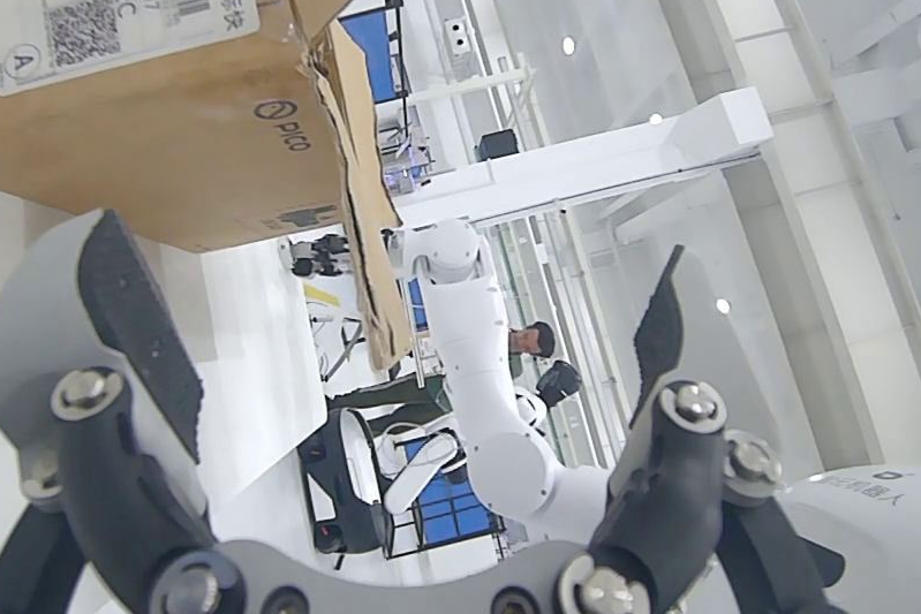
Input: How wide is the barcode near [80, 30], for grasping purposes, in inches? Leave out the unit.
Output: 1
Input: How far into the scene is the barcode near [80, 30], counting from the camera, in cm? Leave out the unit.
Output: 21
